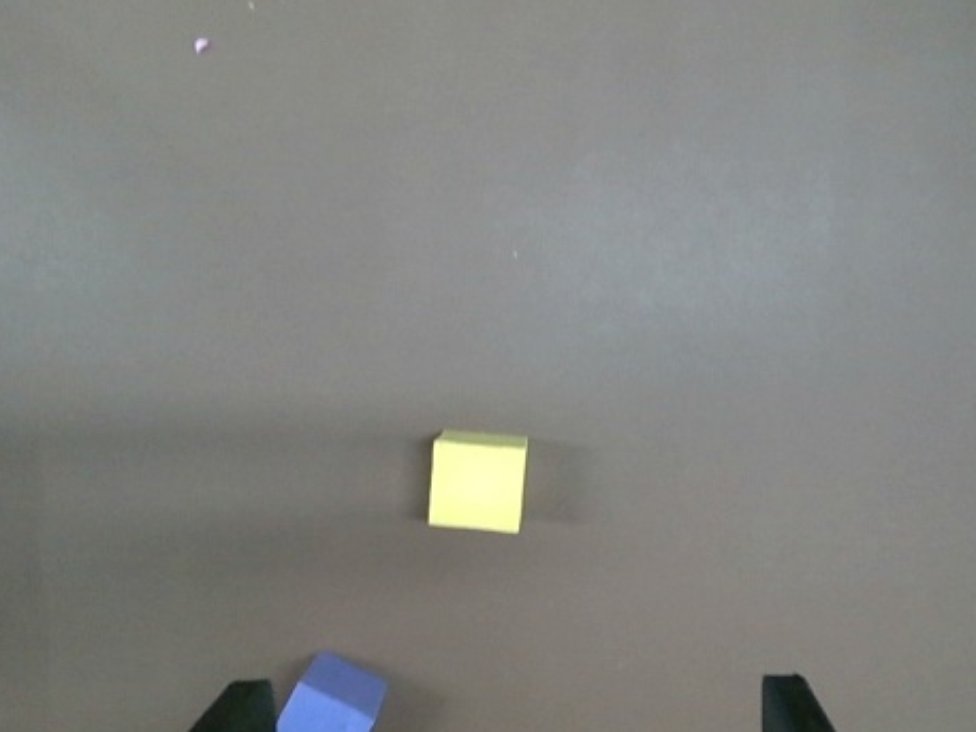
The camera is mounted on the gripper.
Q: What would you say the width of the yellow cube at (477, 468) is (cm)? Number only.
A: 6.3
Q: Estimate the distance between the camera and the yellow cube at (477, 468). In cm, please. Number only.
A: 56.9
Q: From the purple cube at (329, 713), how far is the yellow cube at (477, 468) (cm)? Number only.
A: 20.3
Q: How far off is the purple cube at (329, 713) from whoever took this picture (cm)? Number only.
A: 57.8
